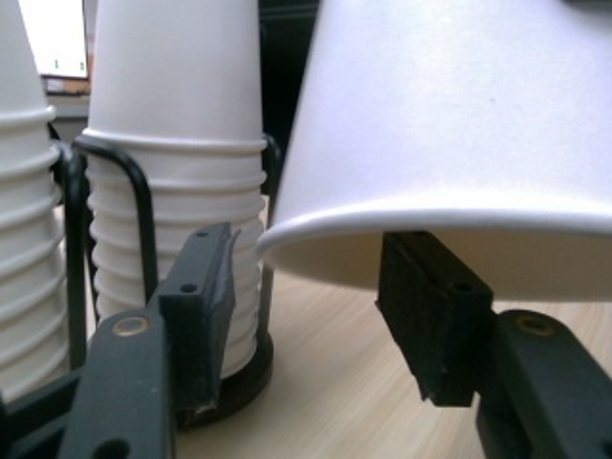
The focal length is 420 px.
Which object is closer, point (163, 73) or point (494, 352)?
point (494, 352)

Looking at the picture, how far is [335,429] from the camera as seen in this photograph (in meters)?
0.203

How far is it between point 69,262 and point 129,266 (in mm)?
38

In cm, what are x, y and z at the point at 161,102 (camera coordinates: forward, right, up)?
(16.0, -5.8, 5.1)

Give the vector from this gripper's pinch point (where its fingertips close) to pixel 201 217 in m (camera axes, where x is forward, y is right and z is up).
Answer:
(0.060, -0.044, 0.013)

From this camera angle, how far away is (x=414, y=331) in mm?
88

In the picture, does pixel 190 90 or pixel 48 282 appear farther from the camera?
pixel 190 90

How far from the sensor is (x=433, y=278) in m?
0.081

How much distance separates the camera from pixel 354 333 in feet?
0.935

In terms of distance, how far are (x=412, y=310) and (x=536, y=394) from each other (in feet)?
0.107

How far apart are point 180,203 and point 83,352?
2.72 inches

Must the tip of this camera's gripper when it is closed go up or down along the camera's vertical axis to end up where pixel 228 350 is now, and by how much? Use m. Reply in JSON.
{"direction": "down", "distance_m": 0.052}

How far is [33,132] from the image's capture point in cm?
12.5

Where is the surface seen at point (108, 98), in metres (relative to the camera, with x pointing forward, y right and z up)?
(0.165, -0.082, 0.054)

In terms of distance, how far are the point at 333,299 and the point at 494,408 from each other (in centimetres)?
25.9

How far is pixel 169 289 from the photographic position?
7.6 centimetres

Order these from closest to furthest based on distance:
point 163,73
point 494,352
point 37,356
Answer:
point 494,352 < point 37,356 < point 163,73

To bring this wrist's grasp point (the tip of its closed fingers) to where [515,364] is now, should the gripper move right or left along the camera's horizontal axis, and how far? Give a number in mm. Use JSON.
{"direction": "right", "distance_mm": 32}

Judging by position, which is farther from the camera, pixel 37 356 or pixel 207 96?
pixel 207 96

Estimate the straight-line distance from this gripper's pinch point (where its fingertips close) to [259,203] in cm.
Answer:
9.5

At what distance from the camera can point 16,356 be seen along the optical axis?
0.414ft

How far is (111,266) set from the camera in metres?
0.179

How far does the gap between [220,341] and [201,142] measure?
10.3 cm

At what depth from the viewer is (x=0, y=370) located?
12.4 centimetres

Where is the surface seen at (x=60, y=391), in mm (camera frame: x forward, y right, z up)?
(64, -40, -27)

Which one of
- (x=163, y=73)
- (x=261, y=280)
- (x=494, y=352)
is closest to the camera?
(x=494, y=352)

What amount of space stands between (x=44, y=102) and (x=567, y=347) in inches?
6.37
